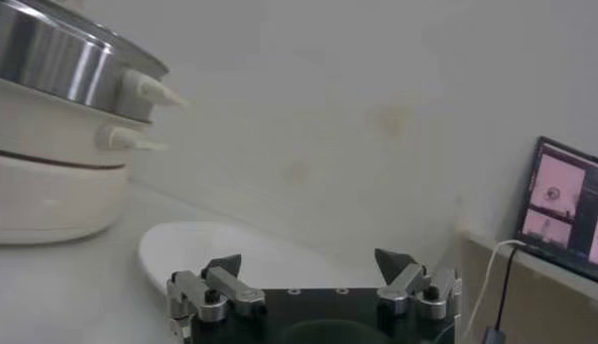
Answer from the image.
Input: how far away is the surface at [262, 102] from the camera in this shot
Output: 71.5 centimeters.
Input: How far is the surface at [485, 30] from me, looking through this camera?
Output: 73.6 centimeters.
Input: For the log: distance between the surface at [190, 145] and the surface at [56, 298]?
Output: 47.2 centimeters.
